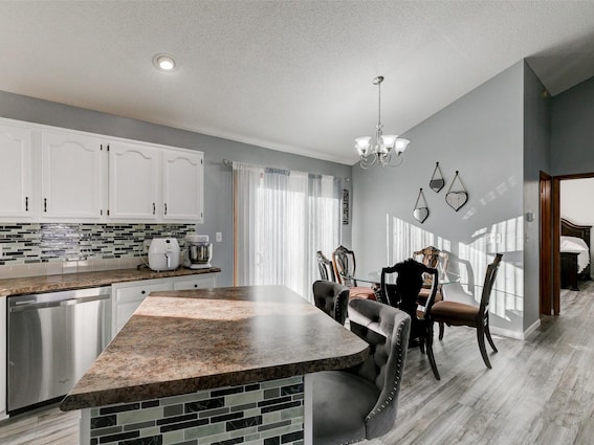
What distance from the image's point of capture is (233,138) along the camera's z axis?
13.0 ft

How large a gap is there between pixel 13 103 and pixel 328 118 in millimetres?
3048

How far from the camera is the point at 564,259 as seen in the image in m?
6.27

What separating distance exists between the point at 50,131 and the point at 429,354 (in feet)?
11.9

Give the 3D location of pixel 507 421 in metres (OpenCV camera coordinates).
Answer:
(1.42, 1.34, 2.09)

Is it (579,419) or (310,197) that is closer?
(579,419)

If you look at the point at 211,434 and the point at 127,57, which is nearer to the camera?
the point at 211,434

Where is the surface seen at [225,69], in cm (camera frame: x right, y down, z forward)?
(-62, -134, 275)

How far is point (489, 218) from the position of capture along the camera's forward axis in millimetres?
3822

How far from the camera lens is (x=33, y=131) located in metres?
2.41

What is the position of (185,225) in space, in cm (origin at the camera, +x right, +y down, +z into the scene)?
(-126, 4, 356)

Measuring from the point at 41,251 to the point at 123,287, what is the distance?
33.4 inches

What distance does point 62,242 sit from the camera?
2.81 m

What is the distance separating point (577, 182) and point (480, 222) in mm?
5431

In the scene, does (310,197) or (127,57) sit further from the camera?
(310,197)

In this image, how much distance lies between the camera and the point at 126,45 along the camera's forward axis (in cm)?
233

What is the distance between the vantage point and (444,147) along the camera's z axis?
14.1 feet

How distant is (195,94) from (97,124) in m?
0.97

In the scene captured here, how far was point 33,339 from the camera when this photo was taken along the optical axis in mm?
2166

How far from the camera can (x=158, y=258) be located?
2951mm

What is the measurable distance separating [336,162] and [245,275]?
8.39 ft

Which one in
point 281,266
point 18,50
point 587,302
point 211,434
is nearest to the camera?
point 211,434

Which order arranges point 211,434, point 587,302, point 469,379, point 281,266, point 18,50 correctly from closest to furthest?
point 211,434 → point 18,50 → point 469,379 → point 281,266 → point 587,302
